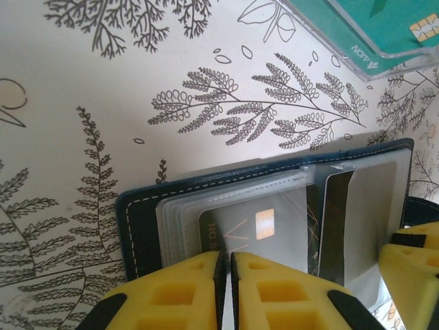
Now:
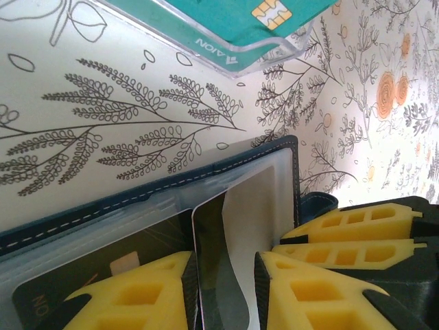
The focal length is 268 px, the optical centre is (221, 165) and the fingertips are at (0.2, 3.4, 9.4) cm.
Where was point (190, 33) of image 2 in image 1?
[351, 40]
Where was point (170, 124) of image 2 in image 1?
[318, 111]
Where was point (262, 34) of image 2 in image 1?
[410, 45]
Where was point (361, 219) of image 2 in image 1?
out of view
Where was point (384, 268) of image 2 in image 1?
out of view
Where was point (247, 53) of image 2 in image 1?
[390, 60]
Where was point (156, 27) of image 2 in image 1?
[326, 34]
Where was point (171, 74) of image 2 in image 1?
[326, 72]
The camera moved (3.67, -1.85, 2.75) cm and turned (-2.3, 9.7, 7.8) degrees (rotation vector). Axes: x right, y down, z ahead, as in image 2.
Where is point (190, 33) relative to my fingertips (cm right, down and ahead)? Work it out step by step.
In image 1: (351, 40)
Lens distortion: small
Without the rotation = (351, 40) rotated by (2.3, -9.7, -7.8) degrees = (283, 22)
Shift in x = 283 - 190 = 93 px
Pixels from centre = 283 - 221 = 62 px
Depth = (focal length * move right - pixels from centre * move ahead) / shift = (268 * 3.67 - 62 * 2.75) / 93 = (983.56 - 170.5) / 93 = 813.06 / 93 = 8.7 cm
Right of the camera = (x - centre x) * depth / focal length = (190 - 221) * 8.7 / 268 = -1.0 cm
Down from the camera = (y - centre y) * depth / focal length = (33 - 165) * 8.7 / 268 = -4.3 cm
Offset = (right, down, depth) - fingertips = (-1.0, -4.3, 8.7) - (0.2, 3.4, 9.4) = (-1.2, -7.7, -0.7) cm
Between the fingers? no
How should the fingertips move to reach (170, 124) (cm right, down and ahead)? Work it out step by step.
In image 1: (318, 111)
Lens distortion: small
Without the rotation = (318, 111) rotated by (2.3, -9.7, -7.8) degrees = (261, 93)
Shift in x = 261 - 170 = 91 px
Pixels from centre = 261 - 221 = 40 px
Depth = (focal length * move right - pixels from centre * move ahead) / shift = (268 * 3.67 - 40 * 2.75) / 91 = (983.56 - 110) / 91 = 873.56 / 91 = 9.6 cm
Right of the camera = (x - centre x) * depth / focal length = (170 - 221) * 9.6 / 268 = -1.8 cm
Down from the camera = (y - centre y) * depth / focal length = (124 - 165) * 9.6 / 268 = -1.5 cm
Offset = (right, down, depth) - fingertips = (-1.8, -1.5, 9.6) - (0.2, 3.4, 9.4) = (-2.0, -4.9, 0.2) cm
Between the fingers? no
